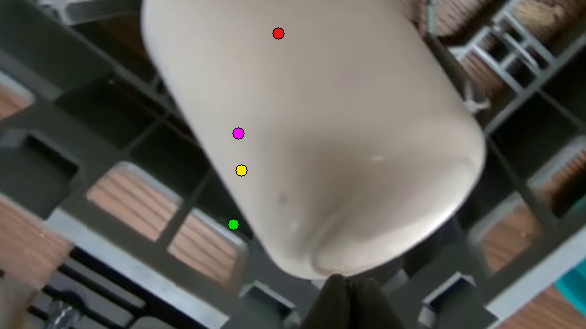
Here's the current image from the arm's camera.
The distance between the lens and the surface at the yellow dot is 11 centimetres.
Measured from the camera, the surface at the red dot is 11 centimetres away.
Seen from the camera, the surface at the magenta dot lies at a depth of 11 centimetres.
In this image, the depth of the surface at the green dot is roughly 19 centimetres.
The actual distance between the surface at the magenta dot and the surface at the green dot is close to 9 centimetres.
